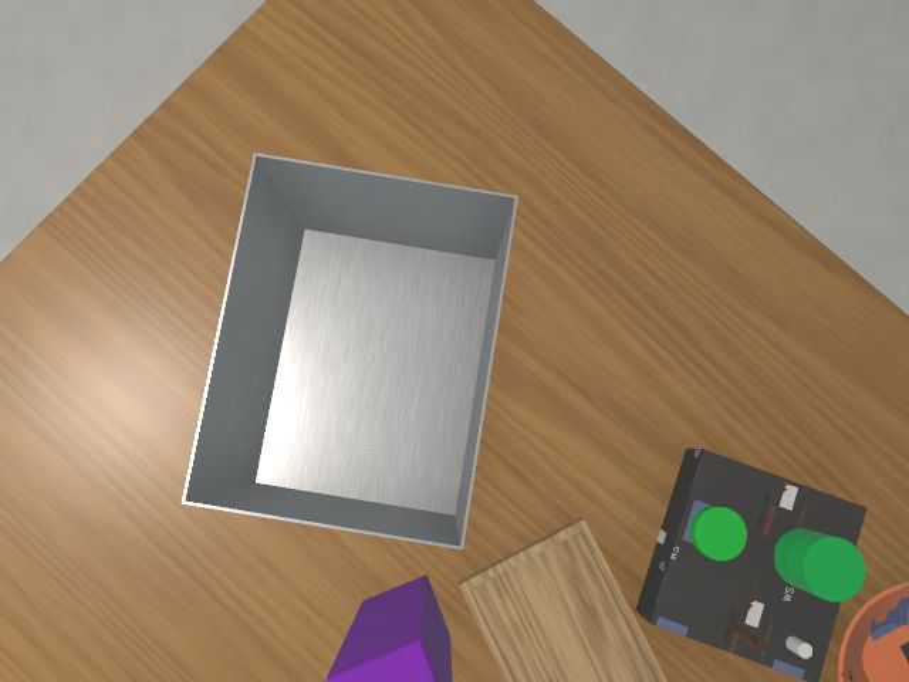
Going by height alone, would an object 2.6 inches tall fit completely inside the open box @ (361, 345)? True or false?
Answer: True.
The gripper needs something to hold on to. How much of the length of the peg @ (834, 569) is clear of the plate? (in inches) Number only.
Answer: 1.5
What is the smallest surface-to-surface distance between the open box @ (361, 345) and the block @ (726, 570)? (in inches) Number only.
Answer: 5.3
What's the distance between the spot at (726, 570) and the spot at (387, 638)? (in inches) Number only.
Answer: 8.9
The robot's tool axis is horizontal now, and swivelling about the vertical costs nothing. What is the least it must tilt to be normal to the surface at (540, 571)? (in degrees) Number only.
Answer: 90
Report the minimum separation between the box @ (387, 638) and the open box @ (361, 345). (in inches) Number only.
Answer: 1.6
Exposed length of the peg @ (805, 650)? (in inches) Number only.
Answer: 0.6
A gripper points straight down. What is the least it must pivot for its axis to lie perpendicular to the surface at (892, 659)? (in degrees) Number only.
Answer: 0
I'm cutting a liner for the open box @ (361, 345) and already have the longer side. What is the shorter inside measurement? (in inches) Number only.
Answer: 5.4
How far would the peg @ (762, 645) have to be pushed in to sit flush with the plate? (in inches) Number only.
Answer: 1.5
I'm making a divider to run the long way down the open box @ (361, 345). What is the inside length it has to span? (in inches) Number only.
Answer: 7.0
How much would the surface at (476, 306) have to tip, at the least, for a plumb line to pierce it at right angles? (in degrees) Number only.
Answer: 0
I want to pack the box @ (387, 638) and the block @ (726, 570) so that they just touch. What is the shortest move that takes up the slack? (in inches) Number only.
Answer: 4.9
